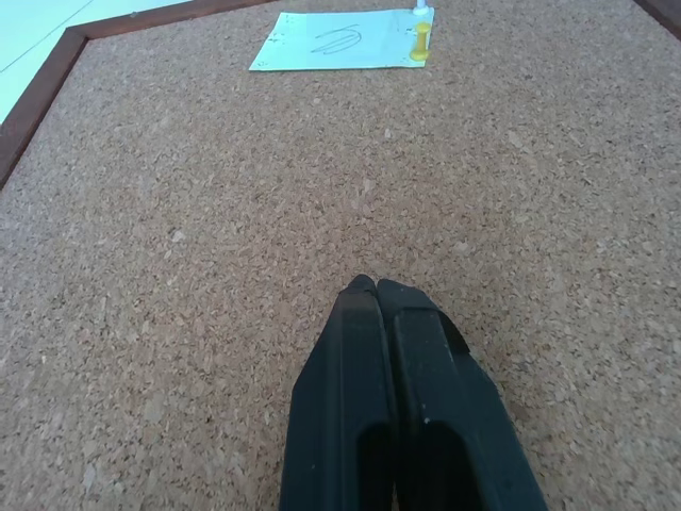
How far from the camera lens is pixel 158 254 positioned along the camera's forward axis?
12.7 cm

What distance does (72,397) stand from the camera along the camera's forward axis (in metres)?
0.104

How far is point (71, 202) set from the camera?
149 mm

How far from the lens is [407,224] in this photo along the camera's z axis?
11.8 centimetres

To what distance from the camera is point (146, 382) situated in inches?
4.06

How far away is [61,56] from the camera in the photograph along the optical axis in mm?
218

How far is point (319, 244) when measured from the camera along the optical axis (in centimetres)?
11.9

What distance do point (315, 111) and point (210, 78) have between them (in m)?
0.061

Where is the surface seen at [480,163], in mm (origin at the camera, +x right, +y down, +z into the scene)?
(42, -29, 127)

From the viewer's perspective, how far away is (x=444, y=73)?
157mm

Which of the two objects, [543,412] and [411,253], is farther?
[411,253]

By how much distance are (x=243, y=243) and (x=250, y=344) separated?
0.033m

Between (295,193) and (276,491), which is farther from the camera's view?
(295,193)

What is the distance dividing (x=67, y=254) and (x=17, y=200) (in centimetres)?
4.4

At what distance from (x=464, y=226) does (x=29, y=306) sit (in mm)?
130

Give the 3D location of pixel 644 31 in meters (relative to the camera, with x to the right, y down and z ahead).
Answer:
(0.113, -0.085, 0.154)

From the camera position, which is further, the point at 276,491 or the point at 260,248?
the point at 260,248
